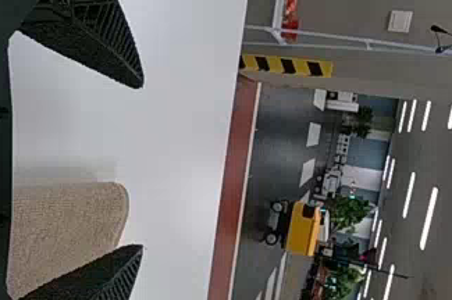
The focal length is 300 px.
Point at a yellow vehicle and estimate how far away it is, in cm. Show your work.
Pixel: (295, 217)
Opposite edges: (288, 250), (299, 201)
Apparent span = √((299 - 288)² + (250 - 201)²) = 50 px
Real span ≈ 73.5 cm
Depth = focal length × real span / apparent span = 300 × 73.5 / 50 = 441.0 cm
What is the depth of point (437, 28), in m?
1.721
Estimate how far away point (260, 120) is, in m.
3.593
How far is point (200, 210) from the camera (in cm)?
54.3
